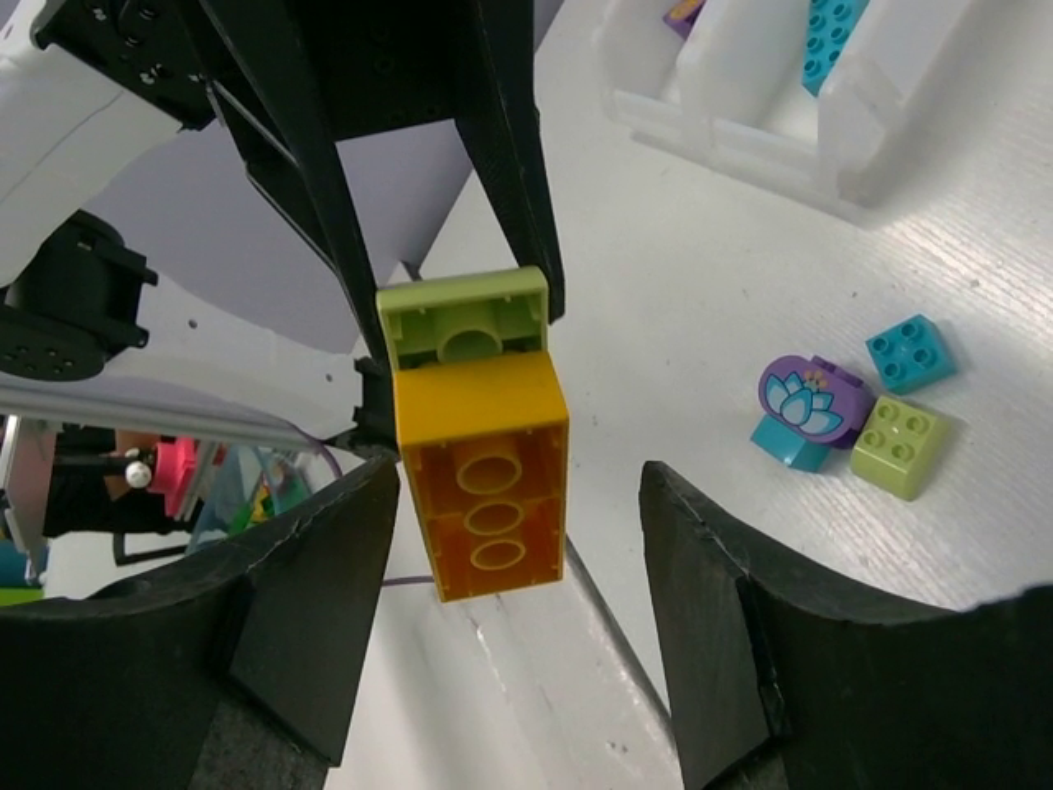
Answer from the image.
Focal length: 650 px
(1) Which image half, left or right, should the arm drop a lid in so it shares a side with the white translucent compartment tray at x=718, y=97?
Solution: Right.
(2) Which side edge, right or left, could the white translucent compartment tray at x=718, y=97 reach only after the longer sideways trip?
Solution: Left.
